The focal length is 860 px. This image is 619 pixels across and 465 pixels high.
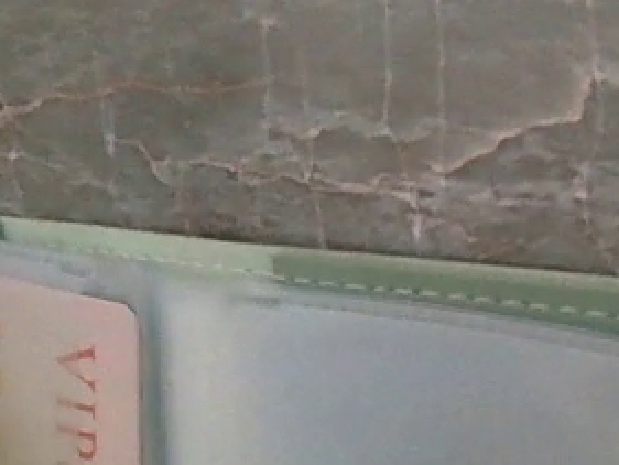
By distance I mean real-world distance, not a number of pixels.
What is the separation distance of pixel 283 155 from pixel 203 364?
0.029 m

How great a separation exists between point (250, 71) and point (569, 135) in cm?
3.8

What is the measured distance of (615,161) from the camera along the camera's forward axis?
83 millimetres

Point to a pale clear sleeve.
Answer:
[424, 459]

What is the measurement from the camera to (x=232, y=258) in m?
0.108

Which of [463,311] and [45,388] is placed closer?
[463,311]

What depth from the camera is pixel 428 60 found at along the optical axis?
9.1cm

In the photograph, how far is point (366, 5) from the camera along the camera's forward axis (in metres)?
0.094

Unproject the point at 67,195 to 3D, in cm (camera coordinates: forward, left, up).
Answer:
(11.9, 3.1, 0.5)

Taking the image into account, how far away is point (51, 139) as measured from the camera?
119 mm

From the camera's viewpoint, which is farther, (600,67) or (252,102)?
(252,102)

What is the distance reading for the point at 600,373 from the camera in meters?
0.086

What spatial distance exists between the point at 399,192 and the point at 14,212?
0.057 meters

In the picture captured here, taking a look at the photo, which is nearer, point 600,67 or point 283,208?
point 600,67

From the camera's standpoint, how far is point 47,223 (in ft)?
0.399

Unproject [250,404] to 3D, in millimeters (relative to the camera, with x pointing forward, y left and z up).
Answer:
(109, 7, -22)

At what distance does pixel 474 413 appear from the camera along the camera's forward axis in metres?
0.094
